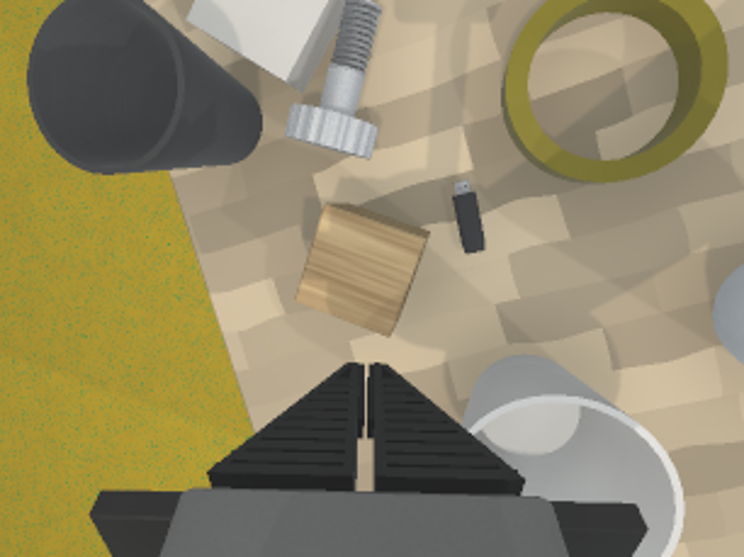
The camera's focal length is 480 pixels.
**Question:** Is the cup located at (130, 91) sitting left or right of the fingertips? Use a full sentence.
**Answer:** With respect to the fingers, the cup located at (130, 91) is located on the left.

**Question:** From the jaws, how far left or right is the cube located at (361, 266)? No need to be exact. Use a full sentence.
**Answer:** Taken left-right from the claw, the cube located at (361, 266) is located 3mm to the left.

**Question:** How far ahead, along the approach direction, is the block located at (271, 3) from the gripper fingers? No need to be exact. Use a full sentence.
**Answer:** Ignoring sideways offset, the block located at (271, 3) is ahead of the fingertips along the tool axis by 184mm.

